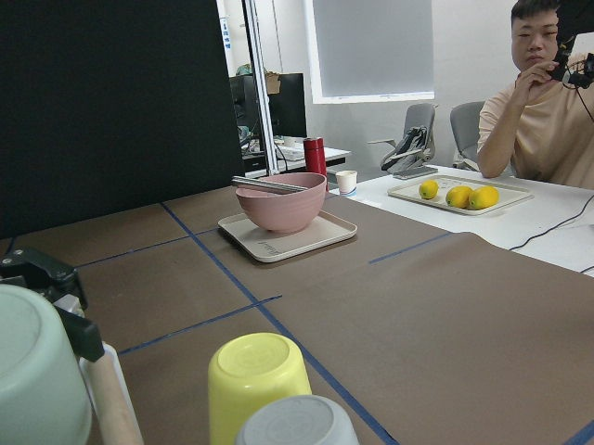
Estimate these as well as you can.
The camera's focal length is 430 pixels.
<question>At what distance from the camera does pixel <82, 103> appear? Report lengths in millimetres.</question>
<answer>Maybe 1208 mm.</answer>
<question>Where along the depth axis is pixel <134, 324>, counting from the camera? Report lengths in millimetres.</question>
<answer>That's 632 mm.</answer>
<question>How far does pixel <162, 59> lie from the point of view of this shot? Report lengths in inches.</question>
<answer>50.6 in.</answer>
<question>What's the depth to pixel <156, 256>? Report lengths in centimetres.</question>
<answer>Close to 88.6 cm.</answer>
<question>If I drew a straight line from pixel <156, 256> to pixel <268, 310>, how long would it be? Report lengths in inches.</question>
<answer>That's roughly 14.5 in.</answer>
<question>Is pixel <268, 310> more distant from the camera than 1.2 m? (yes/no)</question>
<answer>no</answer>
